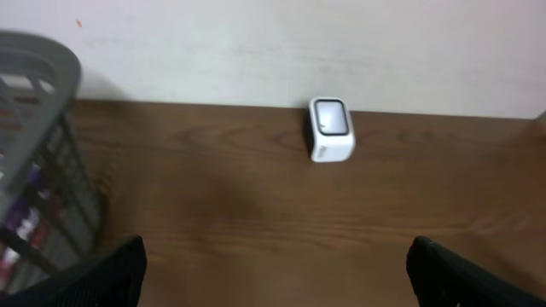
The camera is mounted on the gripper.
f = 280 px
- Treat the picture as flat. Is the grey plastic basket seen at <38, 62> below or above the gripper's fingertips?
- above
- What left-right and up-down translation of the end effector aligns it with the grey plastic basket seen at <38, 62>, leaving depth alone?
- 8.8 inches to the left / 1.4 inches up
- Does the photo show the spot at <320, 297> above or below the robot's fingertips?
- below
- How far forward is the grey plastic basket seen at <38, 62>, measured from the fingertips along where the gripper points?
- 7.8 inches
